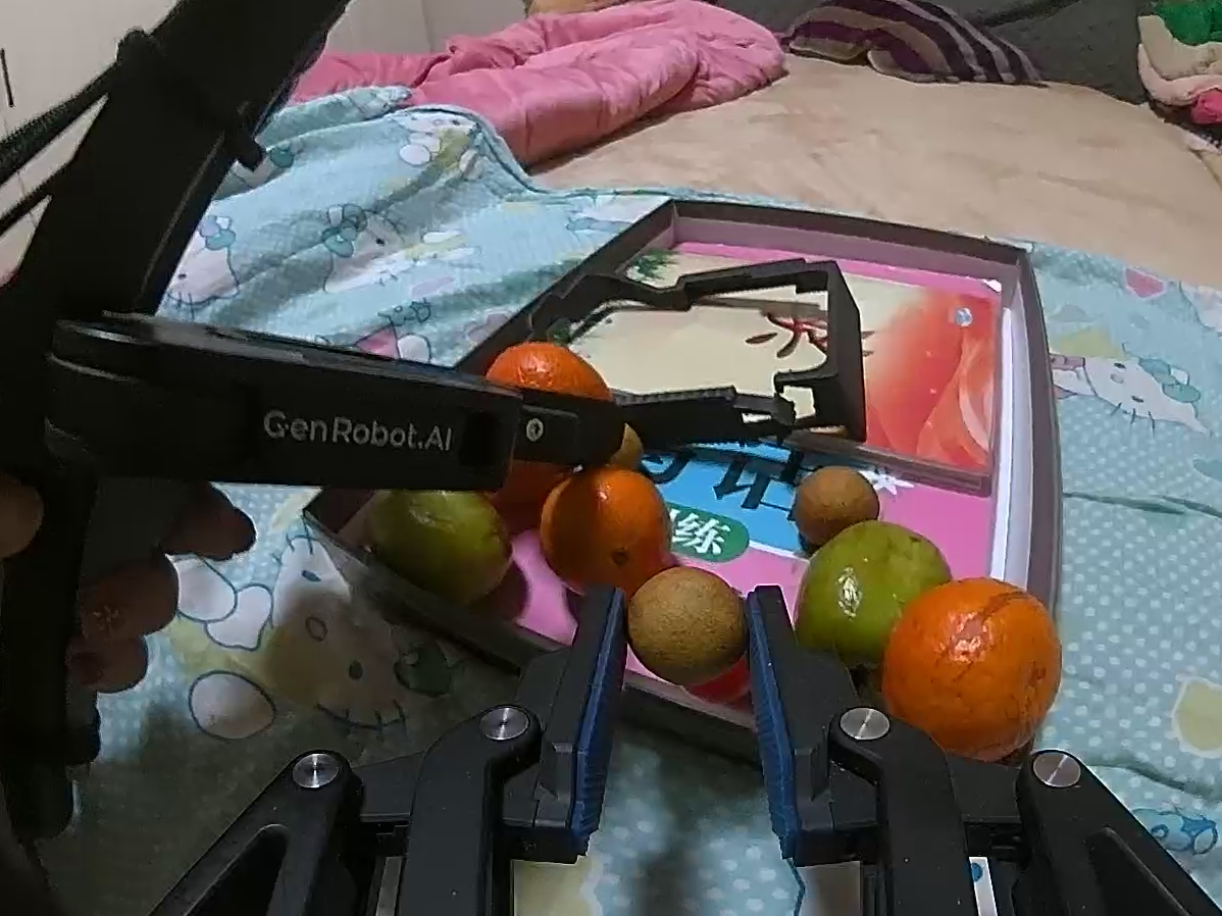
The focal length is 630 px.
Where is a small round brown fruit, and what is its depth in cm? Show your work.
Pixel: (689, 626)
Edge pixels: (645, 583), (730, 668)
Apparent size = sqrt((730 - 645)^2 + (668 - 583)^2) = 120 px
Actual size: about 2.3 cm
Distance = focal length * actual size / apparent size = 630 * 2.3 / 120 = 12.1 cm
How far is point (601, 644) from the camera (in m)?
0.097
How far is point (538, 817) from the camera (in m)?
0.062
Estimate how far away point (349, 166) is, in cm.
42.7
